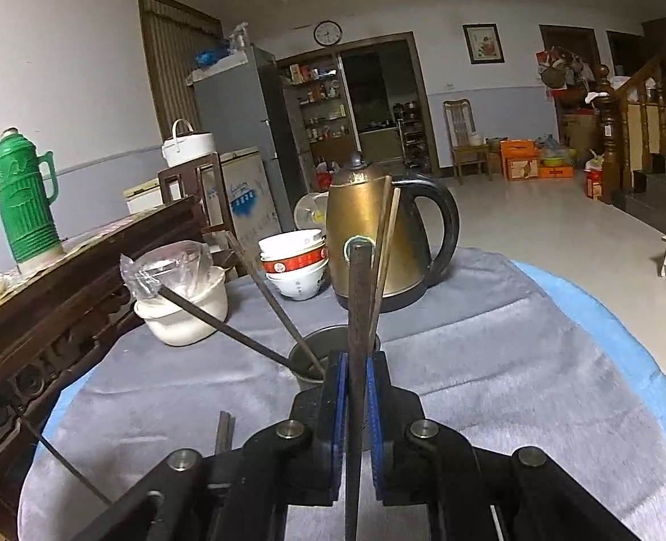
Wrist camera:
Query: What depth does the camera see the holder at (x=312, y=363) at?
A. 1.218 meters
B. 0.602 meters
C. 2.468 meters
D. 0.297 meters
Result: D
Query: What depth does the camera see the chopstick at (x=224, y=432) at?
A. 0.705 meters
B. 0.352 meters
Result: B
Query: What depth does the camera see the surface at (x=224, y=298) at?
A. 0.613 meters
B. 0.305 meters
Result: A
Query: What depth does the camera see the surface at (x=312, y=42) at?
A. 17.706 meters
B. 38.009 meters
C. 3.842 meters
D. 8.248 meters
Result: C
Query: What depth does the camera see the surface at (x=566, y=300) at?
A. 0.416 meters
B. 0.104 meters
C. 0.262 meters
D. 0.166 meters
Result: A
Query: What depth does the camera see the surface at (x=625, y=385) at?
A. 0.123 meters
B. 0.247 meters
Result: B
